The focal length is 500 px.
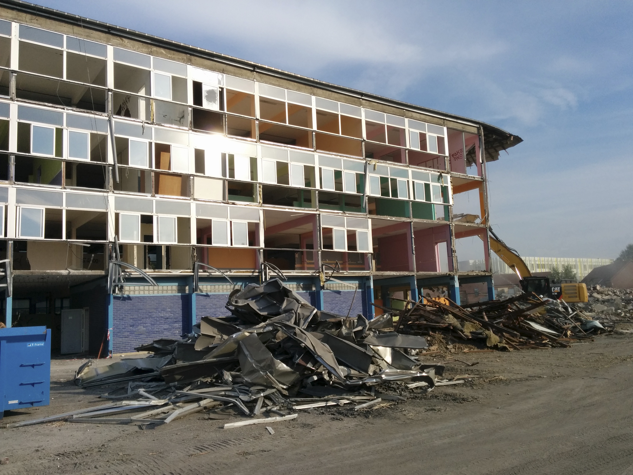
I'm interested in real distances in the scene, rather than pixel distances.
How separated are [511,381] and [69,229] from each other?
2020 cm

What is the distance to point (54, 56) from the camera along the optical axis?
68.5 ft

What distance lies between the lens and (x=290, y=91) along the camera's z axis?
88.3 ft

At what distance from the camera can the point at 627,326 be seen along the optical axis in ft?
88.0

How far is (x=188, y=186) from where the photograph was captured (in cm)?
2269

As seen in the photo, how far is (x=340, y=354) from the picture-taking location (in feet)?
35.3

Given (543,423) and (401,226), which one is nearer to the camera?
(543,423)

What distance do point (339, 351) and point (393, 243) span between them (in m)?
25.9

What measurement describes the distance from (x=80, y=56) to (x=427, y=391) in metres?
19.4

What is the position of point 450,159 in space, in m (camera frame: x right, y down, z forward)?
(9.30, -5.46, 35.06)

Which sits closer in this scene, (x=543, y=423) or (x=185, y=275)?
(x=543, y=423)

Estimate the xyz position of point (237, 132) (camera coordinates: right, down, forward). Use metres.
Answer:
(-4.57, -6.07, 29.05)

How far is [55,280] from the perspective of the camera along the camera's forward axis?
2111cm

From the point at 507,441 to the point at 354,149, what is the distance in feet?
80.9

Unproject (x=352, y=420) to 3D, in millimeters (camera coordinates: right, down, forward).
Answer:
(589, 2996, 8234)

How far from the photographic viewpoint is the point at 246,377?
10016 millimetres

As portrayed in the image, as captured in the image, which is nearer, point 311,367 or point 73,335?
point 311,367

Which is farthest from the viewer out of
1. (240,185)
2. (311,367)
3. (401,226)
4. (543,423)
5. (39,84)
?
(401,226)

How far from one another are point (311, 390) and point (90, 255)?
16.3 meters

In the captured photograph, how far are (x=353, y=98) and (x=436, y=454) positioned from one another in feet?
84.0

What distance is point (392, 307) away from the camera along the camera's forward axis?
3272 cm

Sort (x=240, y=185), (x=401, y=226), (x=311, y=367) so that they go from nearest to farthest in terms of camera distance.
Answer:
(x=311, y=367) → (x=240, y=185) → (x=401, y=226)

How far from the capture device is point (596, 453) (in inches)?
237
